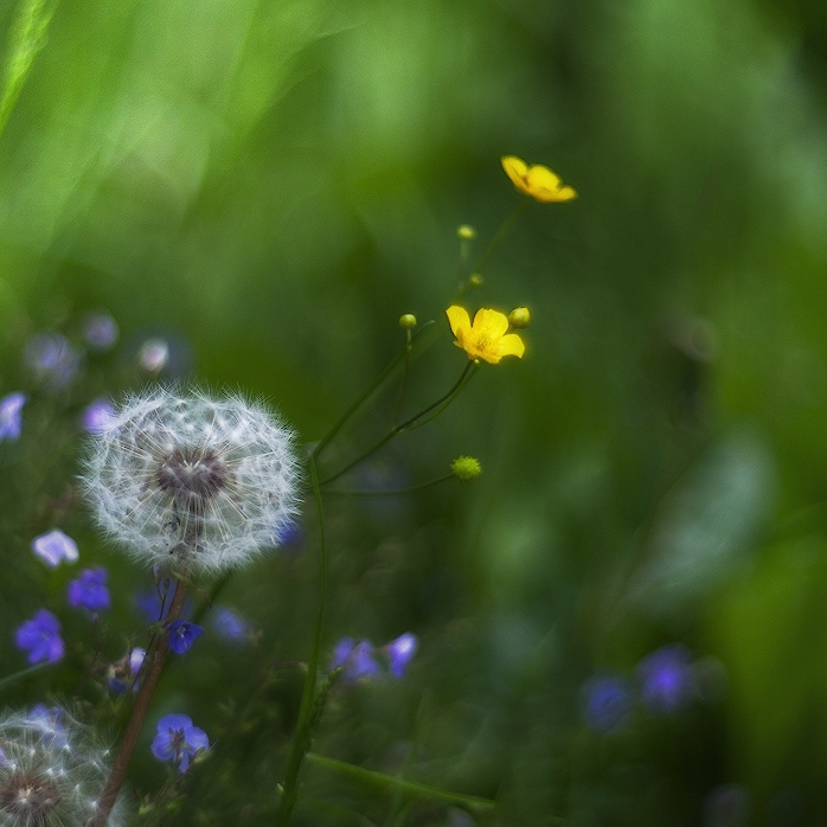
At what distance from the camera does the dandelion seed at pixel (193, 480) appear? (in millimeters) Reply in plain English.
The dandelion seed at pixel (193, 480) appears at a camera distance of 330 mm.
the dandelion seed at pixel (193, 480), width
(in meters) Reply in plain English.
A gripper closing on the dandelion seed at pixel (193, 480) needs an opening of about 0.042 m.
